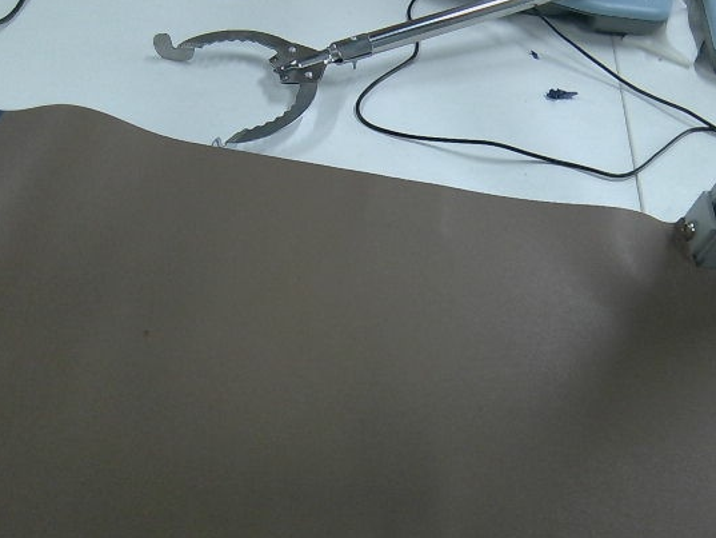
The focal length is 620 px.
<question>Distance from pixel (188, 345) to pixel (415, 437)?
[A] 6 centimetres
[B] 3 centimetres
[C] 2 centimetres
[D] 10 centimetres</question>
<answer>D</answer>
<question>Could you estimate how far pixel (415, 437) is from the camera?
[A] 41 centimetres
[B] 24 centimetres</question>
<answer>B</answer>
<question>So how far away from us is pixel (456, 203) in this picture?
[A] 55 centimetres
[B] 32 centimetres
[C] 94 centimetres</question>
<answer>B</answer>
